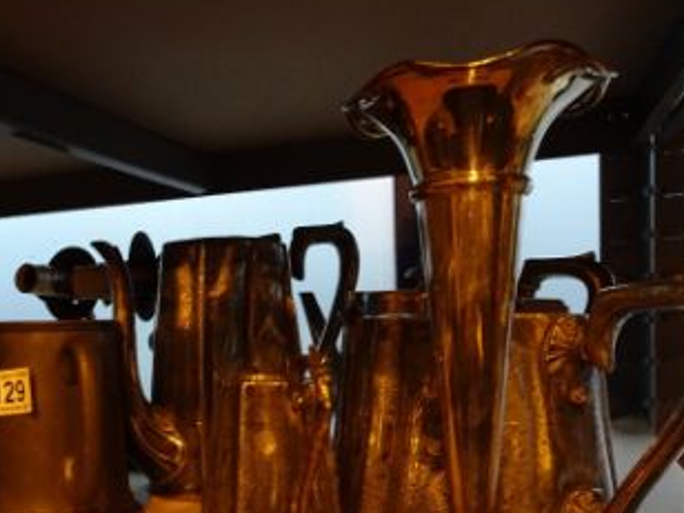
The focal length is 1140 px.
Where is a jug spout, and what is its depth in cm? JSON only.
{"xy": [143, 414], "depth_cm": 69.7}
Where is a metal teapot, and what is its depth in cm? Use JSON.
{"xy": [212, 338], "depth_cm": 71.3}
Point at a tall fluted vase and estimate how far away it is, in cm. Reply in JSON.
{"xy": [474, 305], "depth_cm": 46.1}
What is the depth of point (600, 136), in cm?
89.5
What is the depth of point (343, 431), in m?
0.613
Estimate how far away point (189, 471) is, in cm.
70.9
